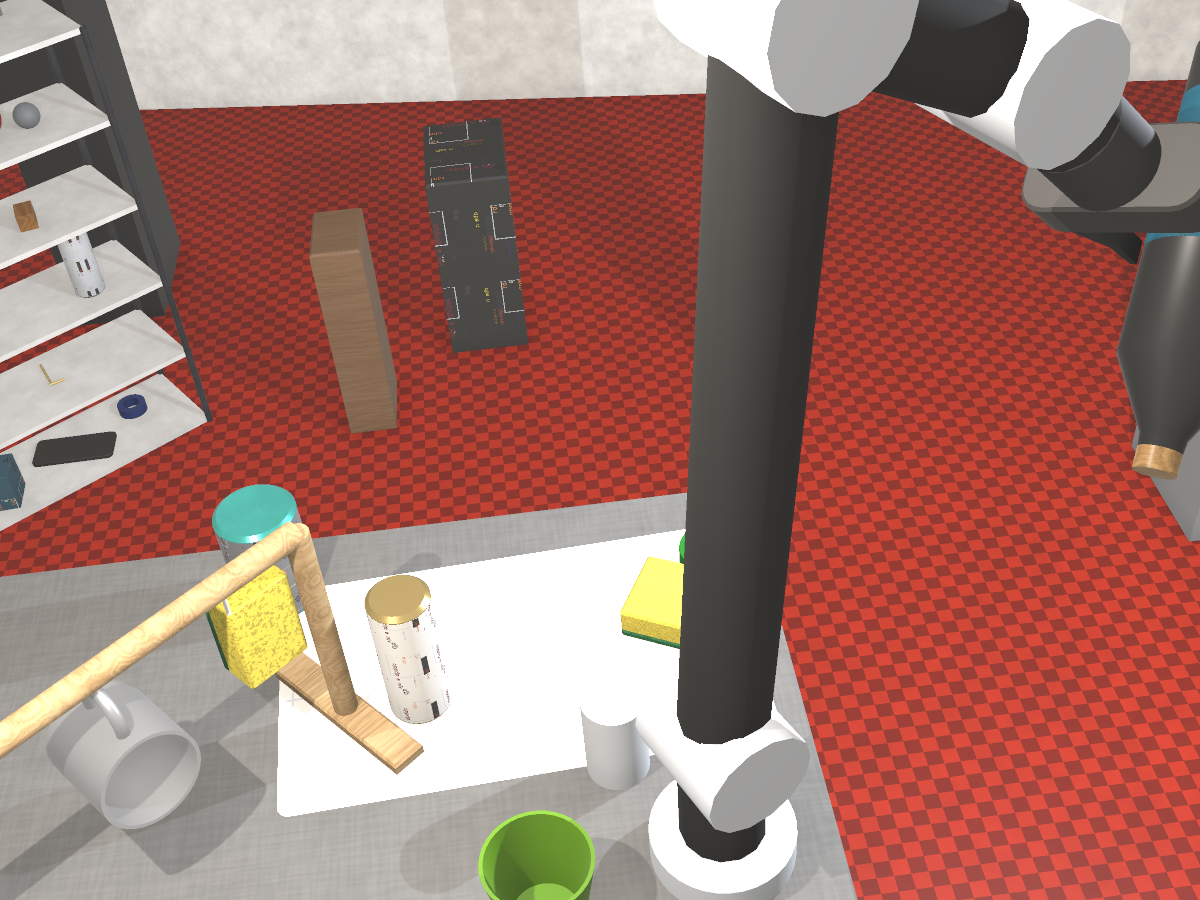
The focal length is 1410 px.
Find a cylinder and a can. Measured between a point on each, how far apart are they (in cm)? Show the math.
Cylinder: at (613, 731), depth ≈ 107.6 cm
Can: at (409, 648), depth ≈ 112.2 cm
Difference across the image ≈ 17.2 cm
Depth difference = 112.2 − 107.6 = 4.6 cm
Total distance = √(difference across the image² + depth difference²) = √(17.2² + 4.6²) = 17.8 cm
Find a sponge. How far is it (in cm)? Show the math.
Position in the image: (258, 628)
Edges: (221, 657), (294, 604)
Apparent size = √((294 − 221)² + (657 − 604)²) = 90 px
True size ≈ 6.9 cm
Depth = focal length × true size / apparent size = 1410 × 6.9 / 90 = 108.1 cm
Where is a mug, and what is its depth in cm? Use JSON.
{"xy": [109, 739], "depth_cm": 97.9}
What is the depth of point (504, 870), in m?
1.034
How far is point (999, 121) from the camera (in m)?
0.754
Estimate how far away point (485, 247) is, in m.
2.728
